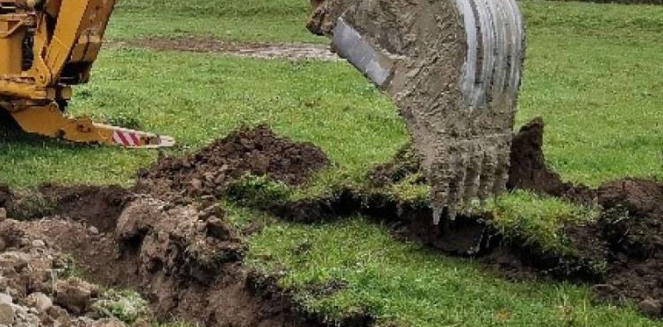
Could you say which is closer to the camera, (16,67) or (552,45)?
(16,67)

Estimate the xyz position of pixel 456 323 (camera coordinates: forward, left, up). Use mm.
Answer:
(5872, -665, -859)

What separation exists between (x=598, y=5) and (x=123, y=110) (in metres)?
17.3

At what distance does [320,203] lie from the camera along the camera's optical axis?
780 cm

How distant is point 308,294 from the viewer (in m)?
6.20

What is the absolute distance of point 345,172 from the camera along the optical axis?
8.25m

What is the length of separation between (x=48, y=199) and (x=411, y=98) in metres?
3.29

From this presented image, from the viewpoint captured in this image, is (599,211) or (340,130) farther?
(340,130)

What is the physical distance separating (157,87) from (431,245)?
26.1 feet

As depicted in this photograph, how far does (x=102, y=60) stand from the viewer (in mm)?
17630

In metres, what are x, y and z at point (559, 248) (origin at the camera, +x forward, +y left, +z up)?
(6.75, -1.38, -0.52)

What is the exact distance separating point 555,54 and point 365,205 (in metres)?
13.2

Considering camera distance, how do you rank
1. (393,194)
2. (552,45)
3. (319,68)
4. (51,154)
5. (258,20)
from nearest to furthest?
(393,194)
(51,154)
(319,68)
(552,45)
(258,20)

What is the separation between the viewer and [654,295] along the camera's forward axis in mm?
6423

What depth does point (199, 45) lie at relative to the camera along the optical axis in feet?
68.7

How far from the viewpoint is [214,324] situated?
6285 millimetres

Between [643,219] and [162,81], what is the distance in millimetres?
9193

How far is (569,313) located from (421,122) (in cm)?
135

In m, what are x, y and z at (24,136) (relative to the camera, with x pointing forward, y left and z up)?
(10.47, 3.00, 0.27)

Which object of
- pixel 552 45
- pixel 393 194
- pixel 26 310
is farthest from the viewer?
pixel 552 45

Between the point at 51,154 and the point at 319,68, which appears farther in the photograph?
the point at 319,68

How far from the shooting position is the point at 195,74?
16009 mm

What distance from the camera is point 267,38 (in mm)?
22488
